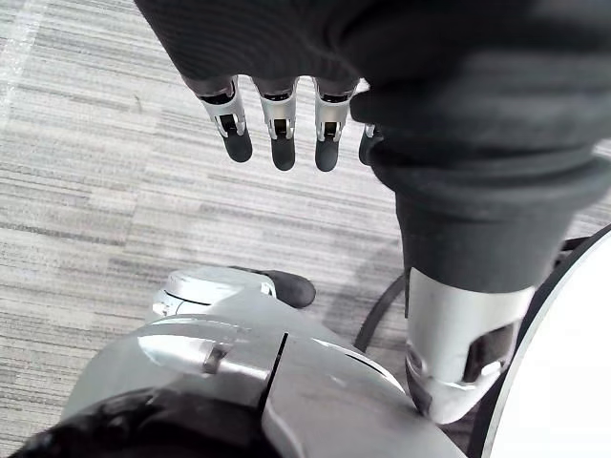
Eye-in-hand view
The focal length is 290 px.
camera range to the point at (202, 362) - 0.094 metres
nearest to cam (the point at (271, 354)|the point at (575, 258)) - the point at (271, 354)
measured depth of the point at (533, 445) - 0.221 metres
